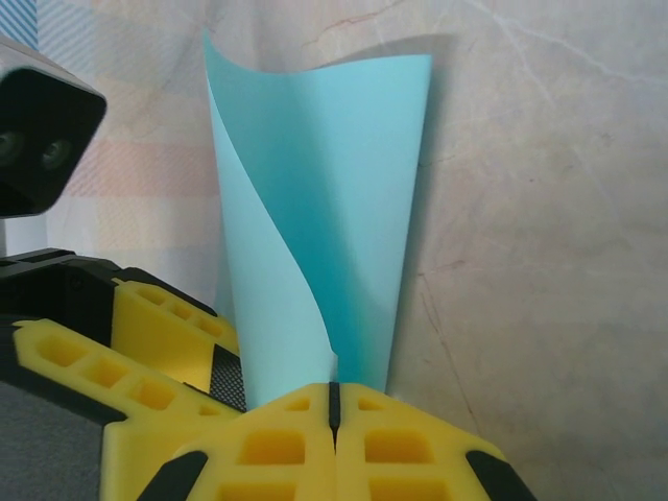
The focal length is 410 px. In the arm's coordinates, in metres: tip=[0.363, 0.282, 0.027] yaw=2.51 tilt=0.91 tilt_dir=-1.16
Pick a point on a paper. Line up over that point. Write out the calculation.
Paper: at (318, 145)
Going straight down, the gripper lands at: (373, 392)
Offset right in the image ~ -0.015 m
Offset up in the image ~ 0.062 m
Image right, in the arm's axes = (cos(yaw), sin(yaw)) = (cos(2.51), sin(2.51)) = (-0.807, 0.590)
Image up, in the arm's axes = (-sin(yaw), cos(yaw)) = (-0.590, -0.807)
Move = offset right * image right + offset up * image up = -0.015 * (-0.807, 0.590) + 0.062 * (-0.590, -0.807) = (-0.024, -0.059) m
Goal = tip + move = (0.363, 0.282) + (-0.024, -0.059) = (0.339, 0.223) m
Length of the move = sqrt((-0.024)**2 + (-0.059)**2) = 0.064 m
Already lined up (within 0.02 m)? 0.064 >= 0.02, so no
